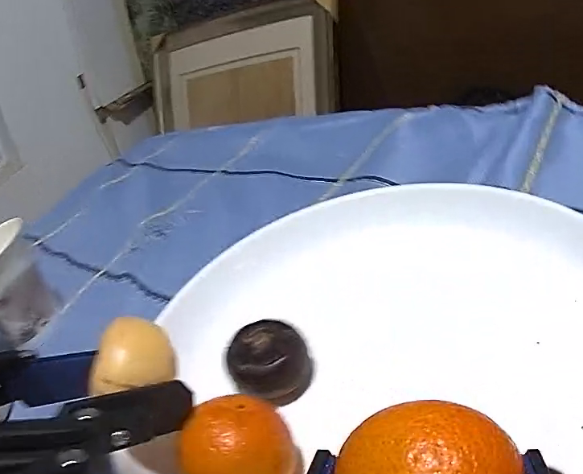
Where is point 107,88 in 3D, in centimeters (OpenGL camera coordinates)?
(-60.6, 48.5, -146.4)

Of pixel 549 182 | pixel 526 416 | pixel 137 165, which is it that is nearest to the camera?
pixel 526 416

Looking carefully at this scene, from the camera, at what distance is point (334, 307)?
0.875 ft

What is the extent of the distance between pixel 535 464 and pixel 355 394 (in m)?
0.129

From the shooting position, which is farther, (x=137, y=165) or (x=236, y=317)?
(x=137, y=165)

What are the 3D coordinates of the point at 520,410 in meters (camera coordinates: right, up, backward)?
(0.093, -0.070, -0.178)

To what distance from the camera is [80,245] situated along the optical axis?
47.1 cm

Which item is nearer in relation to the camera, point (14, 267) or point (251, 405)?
point (251, 405)

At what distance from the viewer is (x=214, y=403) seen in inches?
7.12

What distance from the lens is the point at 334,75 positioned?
1230mm

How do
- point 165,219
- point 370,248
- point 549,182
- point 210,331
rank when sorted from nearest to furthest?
1. point 210,331
2. point 370,248
3. point 549,182
4. point 165,219

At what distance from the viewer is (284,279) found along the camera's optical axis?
0.937 feet

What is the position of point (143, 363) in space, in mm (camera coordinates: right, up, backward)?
(-57, -43, -175)

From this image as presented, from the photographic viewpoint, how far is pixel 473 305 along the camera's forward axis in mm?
237

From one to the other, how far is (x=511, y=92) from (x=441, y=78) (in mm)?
172

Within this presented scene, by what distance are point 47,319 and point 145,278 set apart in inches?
3.52

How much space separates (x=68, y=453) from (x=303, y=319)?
173 millimetres

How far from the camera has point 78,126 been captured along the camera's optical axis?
1.411 m

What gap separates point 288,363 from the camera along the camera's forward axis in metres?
0.214

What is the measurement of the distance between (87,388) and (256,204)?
249 mm

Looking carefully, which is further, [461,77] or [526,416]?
[461,77]

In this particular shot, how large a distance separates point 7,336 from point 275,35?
43.61 inches

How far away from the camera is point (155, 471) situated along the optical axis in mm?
188
